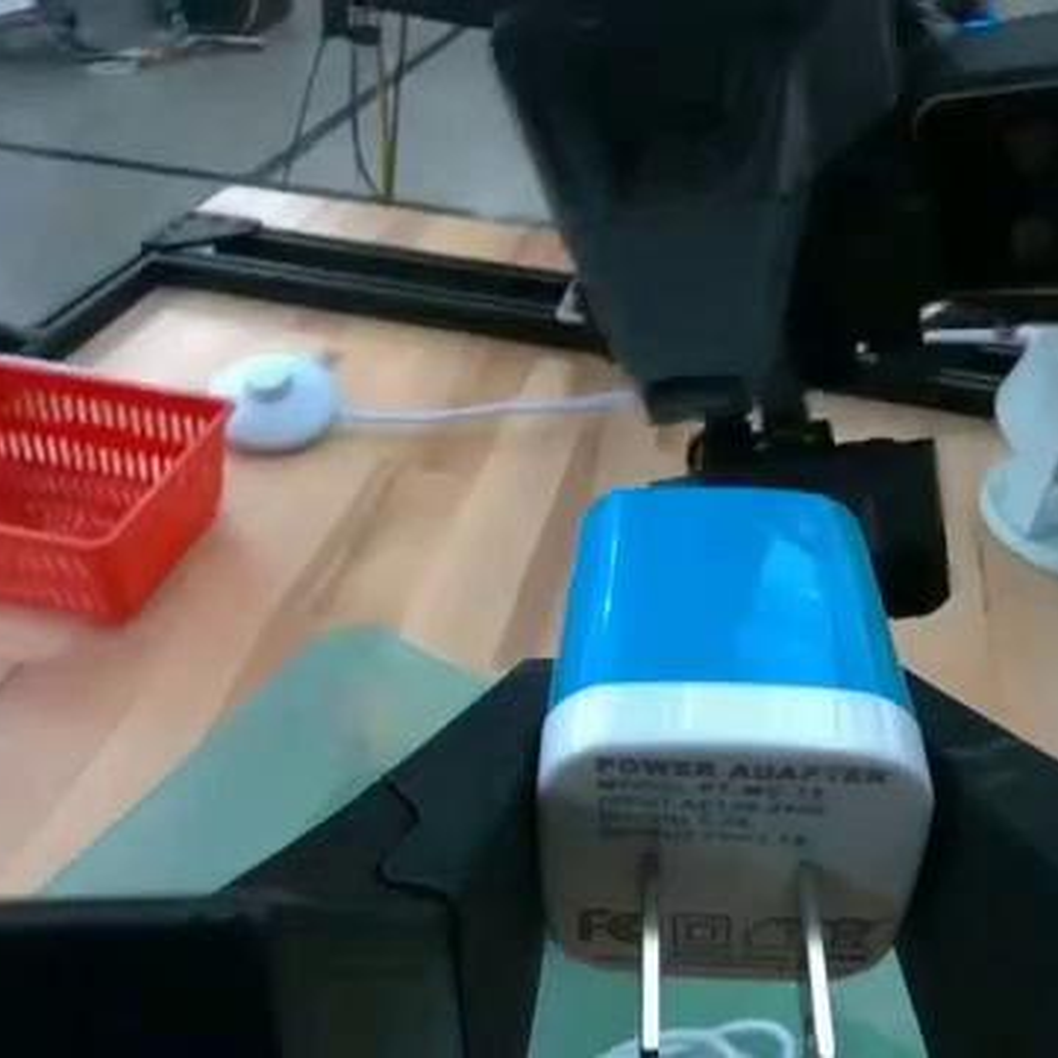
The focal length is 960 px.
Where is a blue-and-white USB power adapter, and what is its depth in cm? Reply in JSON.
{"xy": [730, 692], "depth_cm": 7.3}
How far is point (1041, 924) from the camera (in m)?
0.064
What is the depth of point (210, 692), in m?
0.388
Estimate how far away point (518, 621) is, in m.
0.434
